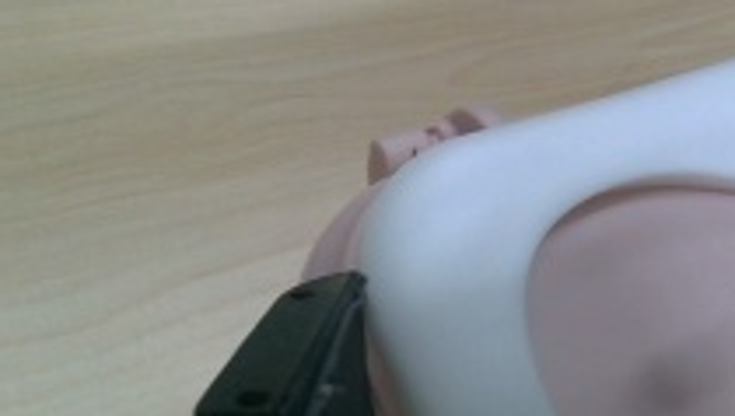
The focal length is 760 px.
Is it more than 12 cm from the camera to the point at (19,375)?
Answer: yes
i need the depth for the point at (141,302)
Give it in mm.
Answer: 249 mm
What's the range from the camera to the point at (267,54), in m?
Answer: 0.295 m
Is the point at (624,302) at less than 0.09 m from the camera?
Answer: no
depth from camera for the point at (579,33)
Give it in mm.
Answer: 337 mm
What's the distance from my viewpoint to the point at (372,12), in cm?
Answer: 31.3 cm
